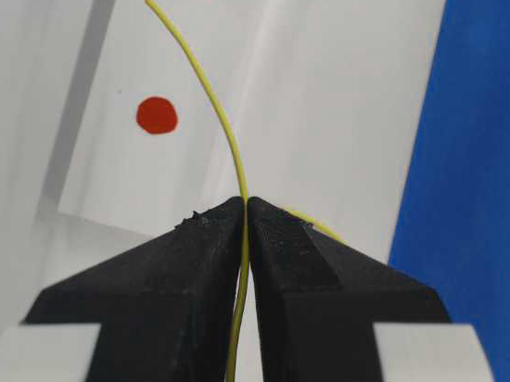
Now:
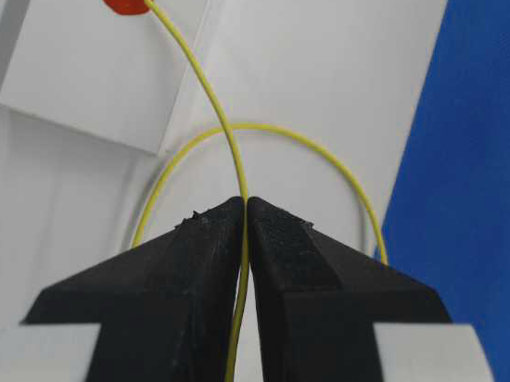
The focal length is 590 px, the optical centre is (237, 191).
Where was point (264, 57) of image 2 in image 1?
[272, 153]
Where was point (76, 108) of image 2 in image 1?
[120, 212]
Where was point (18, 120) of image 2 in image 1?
[72, 222]
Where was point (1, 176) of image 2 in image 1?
[61, 269]
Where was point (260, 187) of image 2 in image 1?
hidden
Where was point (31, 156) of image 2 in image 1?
[84, 250]
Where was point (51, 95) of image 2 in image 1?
[100, 203]
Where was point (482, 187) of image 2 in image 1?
[469, 249]
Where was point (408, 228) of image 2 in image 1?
hidden
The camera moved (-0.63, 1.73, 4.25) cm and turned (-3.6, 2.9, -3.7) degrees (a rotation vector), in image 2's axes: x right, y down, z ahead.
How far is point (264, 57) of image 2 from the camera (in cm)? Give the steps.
Same point in image 1: (272, 153)
Lens distortion: small
Corrected for the turn = (272, 153) rotated by (3.6, -2.9, 3.7) degrees = (246, 117)
Shift in y = 117 − 57 = 60 px
Pixels from centre = 117 − 191 = -74 px
Depth = (focal length × move down − pixels from centre × move ahead) / shift = (590 × 1.73 − (-74) × 4.25) / 60 = (1020.7 − (-314.5)) / 60 = 1335.2 / 60 = 22.3 cm
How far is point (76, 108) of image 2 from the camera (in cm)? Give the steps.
Same point in image 1: (120, 212)
Lens distortion: small
Corrected for the turn = (120, 212) rotated by (3.6, -2.9, 3.7) degrees = (89, 166)
Shift in y = 166 − 108 = 58 px
Pixels from centre = 166 − 191 = -25 px
Depth = (focal length × move down − pixels from centre × move ahead) / shift = (590 × 1.73 − (-25) × 4.25) / 58 = (1020.7 − (-106.25)) / 58 = 1126.95 / 58 = 19.4 cm
